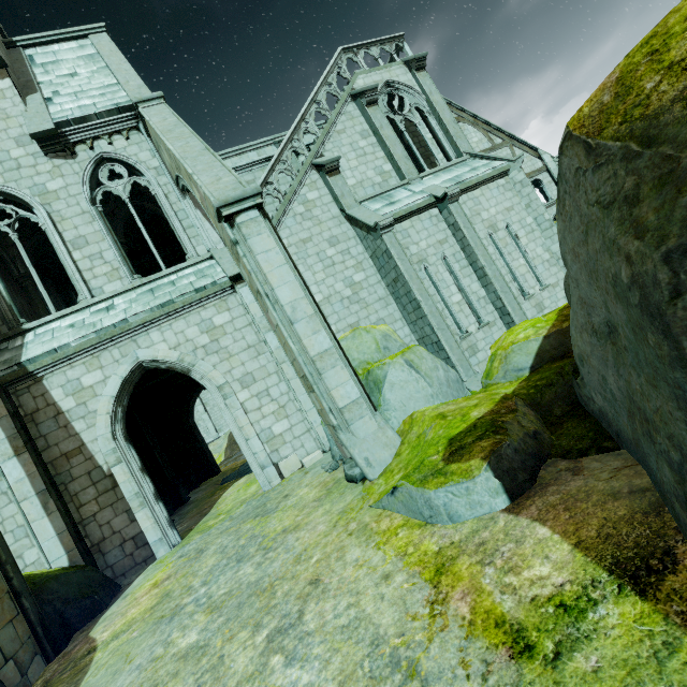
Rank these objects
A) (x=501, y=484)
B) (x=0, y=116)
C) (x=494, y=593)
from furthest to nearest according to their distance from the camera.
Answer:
(x=0, y=116)
(x=501, y=484)
(x=494, y=593)

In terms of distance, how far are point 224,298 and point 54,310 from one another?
4798 millimetres

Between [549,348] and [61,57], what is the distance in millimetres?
19325

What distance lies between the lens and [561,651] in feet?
6.52

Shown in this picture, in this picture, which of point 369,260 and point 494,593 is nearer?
point 494,593

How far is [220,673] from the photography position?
3.36 metres

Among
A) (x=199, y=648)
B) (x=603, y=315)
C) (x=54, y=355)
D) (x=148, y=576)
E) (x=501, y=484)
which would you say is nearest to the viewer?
(x=603, y=315)

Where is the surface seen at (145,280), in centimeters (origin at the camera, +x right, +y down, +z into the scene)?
(-598, -190, 1037)

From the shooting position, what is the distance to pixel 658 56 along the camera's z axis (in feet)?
6.82

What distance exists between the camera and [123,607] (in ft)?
21.8

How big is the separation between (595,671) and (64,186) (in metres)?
14.7

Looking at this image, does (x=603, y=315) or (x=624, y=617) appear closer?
(x=624, y=617)

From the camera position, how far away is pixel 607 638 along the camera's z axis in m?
1.93

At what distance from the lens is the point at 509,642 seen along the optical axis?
219cm

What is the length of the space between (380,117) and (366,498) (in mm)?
14755

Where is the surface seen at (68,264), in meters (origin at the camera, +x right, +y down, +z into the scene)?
(-8.07, -2.31, 10.06)

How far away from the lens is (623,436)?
3.51m

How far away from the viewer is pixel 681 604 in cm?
189

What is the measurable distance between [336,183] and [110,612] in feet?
45.2

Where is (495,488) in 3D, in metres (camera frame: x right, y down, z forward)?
(1.55, 1.48, 3.50)

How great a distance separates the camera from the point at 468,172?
46.3 feet

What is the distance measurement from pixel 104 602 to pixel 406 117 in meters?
19.0
